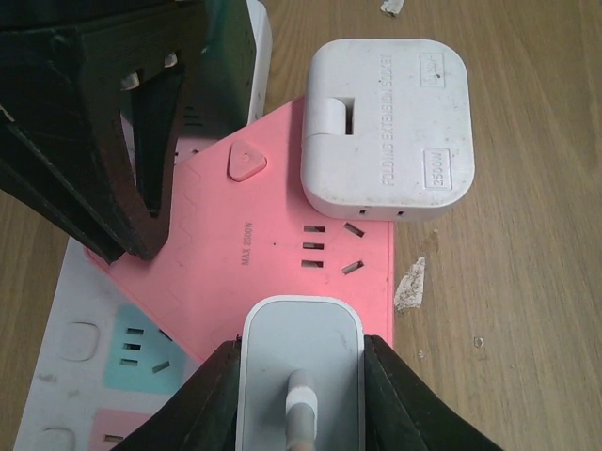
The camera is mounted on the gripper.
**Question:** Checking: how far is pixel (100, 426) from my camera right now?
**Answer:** 14.7 cm, roughly.

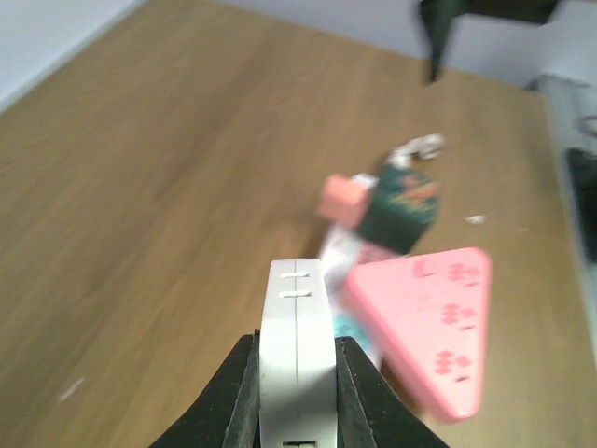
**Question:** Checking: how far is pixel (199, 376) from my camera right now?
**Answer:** 29.8 cm, roughly.

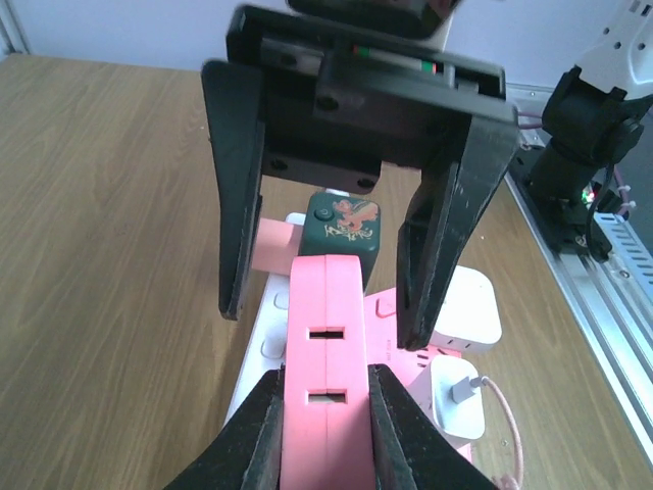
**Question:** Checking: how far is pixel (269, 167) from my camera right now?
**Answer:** 18.1 cm, roughly.

